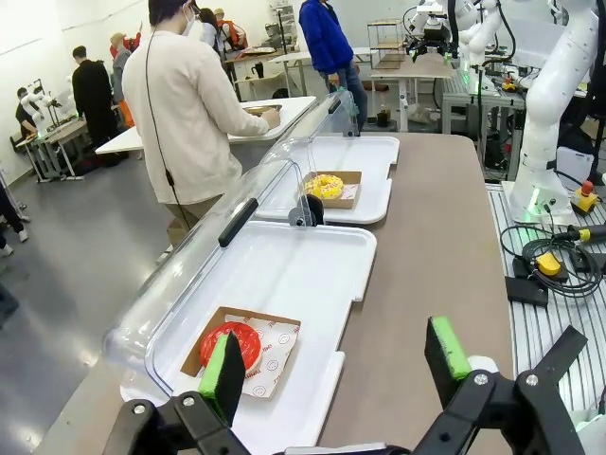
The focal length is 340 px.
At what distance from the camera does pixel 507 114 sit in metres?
2.29

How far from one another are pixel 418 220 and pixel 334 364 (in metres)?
0.39

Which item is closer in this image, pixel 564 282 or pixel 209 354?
pixel 209 354

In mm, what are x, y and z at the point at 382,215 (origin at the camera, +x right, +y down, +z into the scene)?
(165, -33, 690)

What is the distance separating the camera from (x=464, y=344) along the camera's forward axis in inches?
17.63

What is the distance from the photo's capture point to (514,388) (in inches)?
3.23

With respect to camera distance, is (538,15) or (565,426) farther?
(538,15)

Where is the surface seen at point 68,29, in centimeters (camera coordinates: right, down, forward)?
(-377.4, -327.5, 393.4)

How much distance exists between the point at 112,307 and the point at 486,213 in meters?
2.03

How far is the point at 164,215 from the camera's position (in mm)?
2701

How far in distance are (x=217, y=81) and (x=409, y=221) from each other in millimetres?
665

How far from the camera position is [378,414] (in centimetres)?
38.8

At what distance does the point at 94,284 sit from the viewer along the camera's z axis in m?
2.06

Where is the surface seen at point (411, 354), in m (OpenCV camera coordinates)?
(0.157, 0.175, 0.452)

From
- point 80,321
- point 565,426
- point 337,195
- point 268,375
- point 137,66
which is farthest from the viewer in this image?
point 80,321

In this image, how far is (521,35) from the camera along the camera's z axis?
5.836ft

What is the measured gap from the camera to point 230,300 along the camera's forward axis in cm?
58.4

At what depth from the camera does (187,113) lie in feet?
3.08

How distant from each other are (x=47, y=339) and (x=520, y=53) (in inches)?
146.96

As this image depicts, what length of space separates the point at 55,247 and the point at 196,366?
2.95 m

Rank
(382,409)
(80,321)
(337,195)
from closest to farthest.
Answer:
(382,409) → (337,195) → (80,321)

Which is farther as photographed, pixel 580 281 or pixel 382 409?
pixel 580 281

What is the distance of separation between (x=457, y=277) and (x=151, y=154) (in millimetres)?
953
